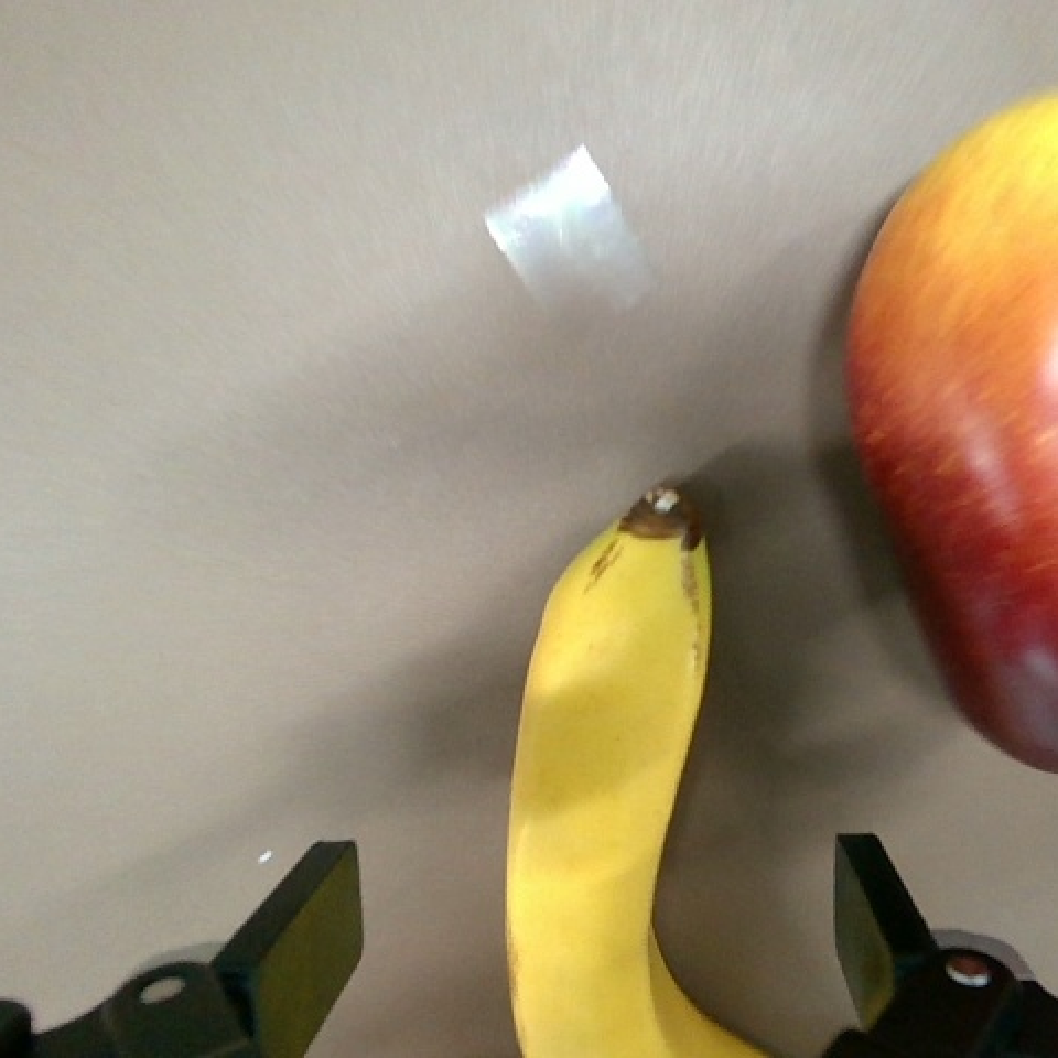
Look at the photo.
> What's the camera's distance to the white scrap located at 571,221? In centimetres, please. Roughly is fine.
17 cm.
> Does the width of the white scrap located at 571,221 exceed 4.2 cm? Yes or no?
No.
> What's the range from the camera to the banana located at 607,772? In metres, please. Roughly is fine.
I'd estimate 0.16 m.
